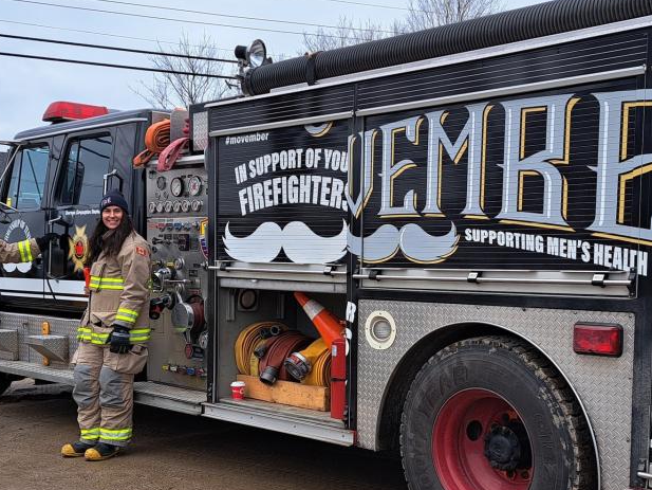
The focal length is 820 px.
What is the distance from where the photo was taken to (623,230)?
3.62 m

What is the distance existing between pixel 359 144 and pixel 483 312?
4.29 ft

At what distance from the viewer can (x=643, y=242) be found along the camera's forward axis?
3554 millimetres

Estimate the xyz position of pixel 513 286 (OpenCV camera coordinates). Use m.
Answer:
(0.93, 0.20, 4.05)

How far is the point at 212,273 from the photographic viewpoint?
589cm

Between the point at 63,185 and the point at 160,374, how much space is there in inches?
81.5

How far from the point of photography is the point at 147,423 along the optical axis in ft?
25.4

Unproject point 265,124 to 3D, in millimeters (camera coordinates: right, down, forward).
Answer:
(-400, -803, 5511)

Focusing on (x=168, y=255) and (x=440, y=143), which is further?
(x=168, y=255)

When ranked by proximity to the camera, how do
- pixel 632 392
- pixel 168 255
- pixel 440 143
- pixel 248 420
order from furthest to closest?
pixel 168 255, pixel 248 420, pixel 440 143, pixel 632 392

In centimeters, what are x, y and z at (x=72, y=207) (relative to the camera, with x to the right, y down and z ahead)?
(-222, -32, 728)

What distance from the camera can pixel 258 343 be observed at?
593cm

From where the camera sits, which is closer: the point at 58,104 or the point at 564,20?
the point at 564,20

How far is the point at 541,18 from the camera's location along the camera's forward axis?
13.5ft

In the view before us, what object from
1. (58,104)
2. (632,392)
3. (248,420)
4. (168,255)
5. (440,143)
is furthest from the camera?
(58,104)

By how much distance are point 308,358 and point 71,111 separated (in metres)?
4.01

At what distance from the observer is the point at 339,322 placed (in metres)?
5.60

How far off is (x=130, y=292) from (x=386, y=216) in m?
2.40

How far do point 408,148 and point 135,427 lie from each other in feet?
14.3

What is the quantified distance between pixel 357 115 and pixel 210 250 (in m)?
1.66

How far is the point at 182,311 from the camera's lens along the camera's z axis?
6.14m

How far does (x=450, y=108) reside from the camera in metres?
4.38
